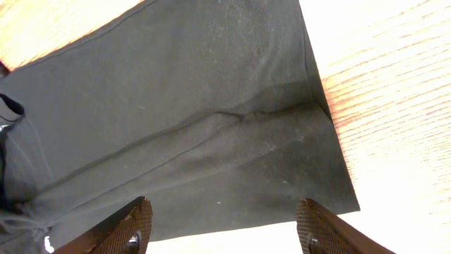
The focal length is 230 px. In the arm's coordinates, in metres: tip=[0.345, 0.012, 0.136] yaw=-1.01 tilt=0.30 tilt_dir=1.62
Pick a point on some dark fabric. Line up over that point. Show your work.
Dark fabric: pixel (174, 105)
Where the gripper would land: (261, 121)
Gap right in the picture ≈ -0.097 m
Gap up in the picture ≈ 0.011 m
Picture right, in the arm's axes = (cos(yaw), sin(yaw)) = (cos(-1.01), sin(-1.01)) = (0.532, -0.847)
Picture up, in the arm's axes = (-sin(yaw), cos(yaw)) = (0.847, 0.532)
Move = gap right × picture right + gap up × picture up = -0.097 × (0.532, -0.847) + 0.011 × (0.847, 0.532) = (-0.042, 0.088) m
Goal = tip + move = (0.345, 0.012) + (-0.042, 0.088) = (0.303, 0.100) m
Distance to move = √((-0.042)² + 0.088²) = 0.098 m
Already lined up (within 0.02 m)? 0.098 ≥ 0.02, so no
